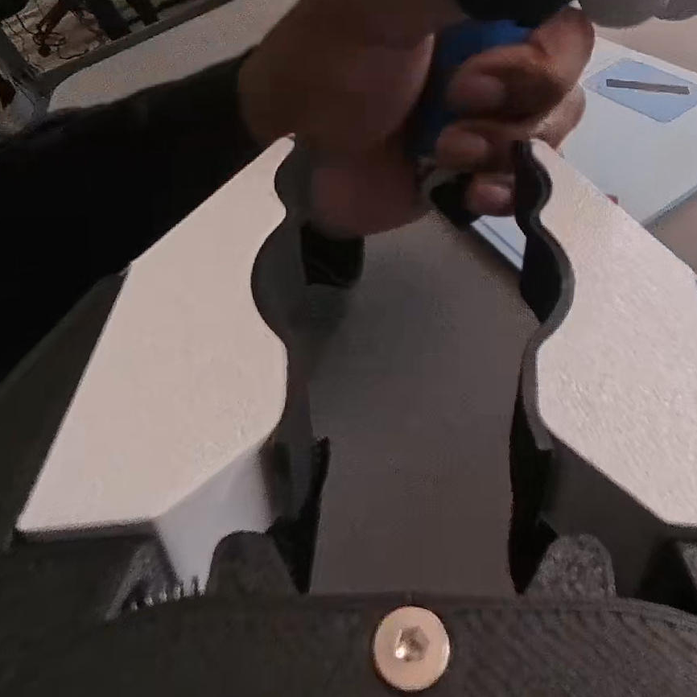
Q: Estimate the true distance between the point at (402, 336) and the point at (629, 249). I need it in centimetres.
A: ~14.4 centimetres
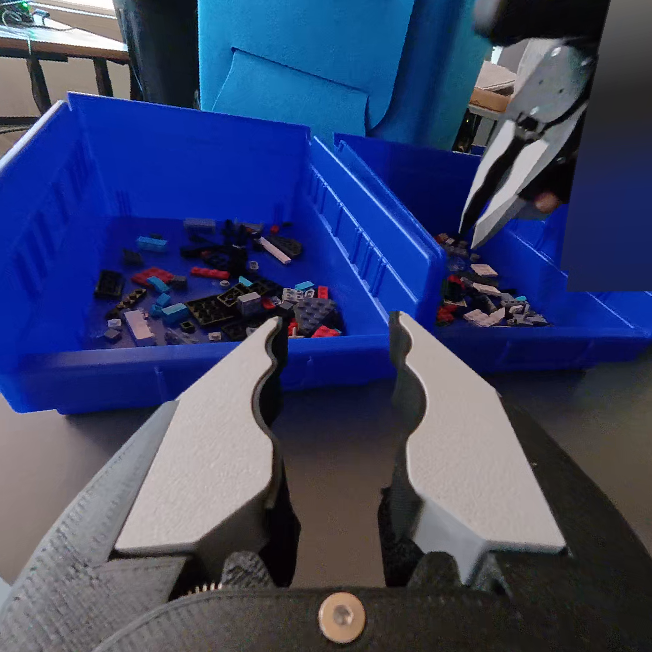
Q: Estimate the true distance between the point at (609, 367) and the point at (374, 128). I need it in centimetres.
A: ~35.9 centimetres
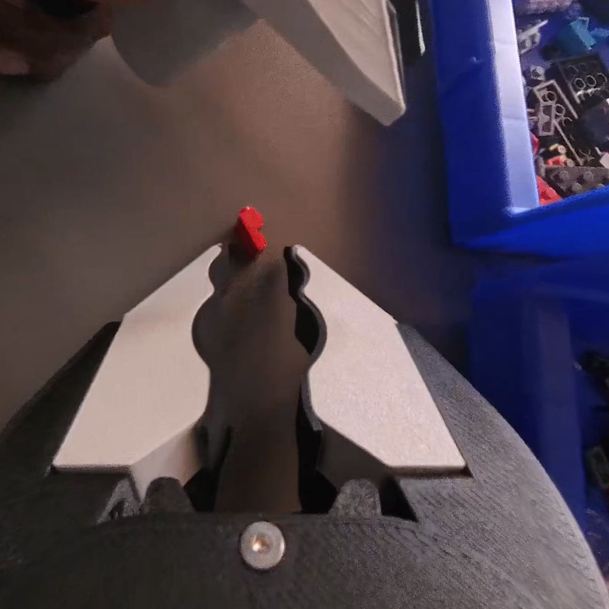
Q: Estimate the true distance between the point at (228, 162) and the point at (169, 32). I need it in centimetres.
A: ~7.1 centimetres
